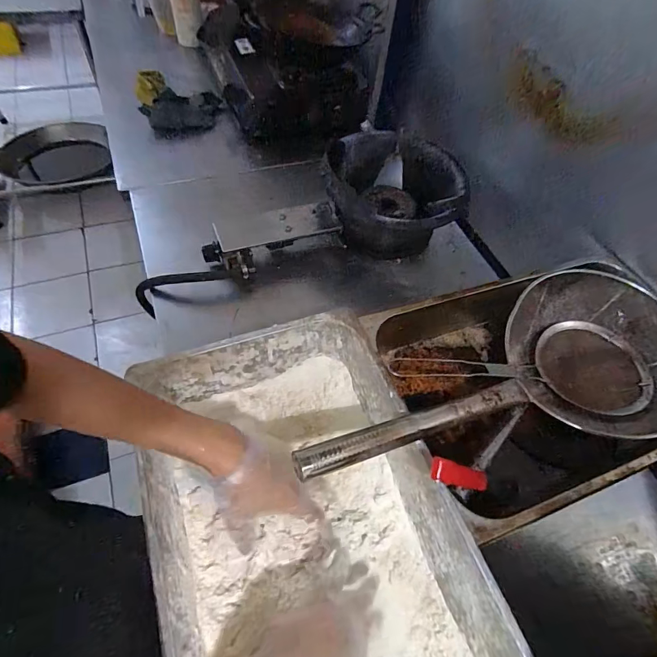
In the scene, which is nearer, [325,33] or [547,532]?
[547,532]

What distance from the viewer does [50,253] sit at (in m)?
1.970

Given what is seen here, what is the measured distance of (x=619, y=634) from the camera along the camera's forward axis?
0.555 meters

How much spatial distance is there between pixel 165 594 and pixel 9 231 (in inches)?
84.00

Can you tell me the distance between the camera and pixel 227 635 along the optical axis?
18.30 inches

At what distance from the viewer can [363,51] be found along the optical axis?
44.22 inches

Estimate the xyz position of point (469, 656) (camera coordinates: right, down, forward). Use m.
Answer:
(0.166, 0.384, 0.478)

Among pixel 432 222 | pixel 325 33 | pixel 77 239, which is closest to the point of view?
pixel 432 222

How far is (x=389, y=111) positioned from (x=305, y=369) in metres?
0.905

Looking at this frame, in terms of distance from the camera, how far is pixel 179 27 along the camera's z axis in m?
1.301

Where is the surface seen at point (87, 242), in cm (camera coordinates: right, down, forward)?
(-117.6, -42.0, 198.7)

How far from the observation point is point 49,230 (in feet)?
6.448

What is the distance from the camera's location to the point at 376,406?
58.1cm

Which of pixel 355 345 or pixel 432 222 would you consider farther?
pixel 432 222

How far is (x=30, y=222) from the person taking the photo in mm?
1944

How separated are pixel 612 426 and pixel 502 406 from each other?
0.184 m

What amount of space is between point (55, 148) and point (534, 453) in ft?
8.555

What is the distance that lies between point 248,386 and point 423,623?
1.290ft

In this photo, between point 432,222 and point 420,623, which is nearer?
point 420,623

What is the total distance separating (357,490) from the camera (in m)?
0.584

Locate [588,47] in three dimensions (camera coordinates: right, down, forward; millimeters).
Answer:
(484, -522, 757)

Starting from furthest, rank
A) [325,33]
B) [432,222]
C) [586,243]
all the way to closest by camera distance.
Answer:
[325,33] → [586,243] → [432,222]

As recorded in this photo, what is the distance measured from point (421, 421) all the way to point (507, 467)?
21.5 centimetres
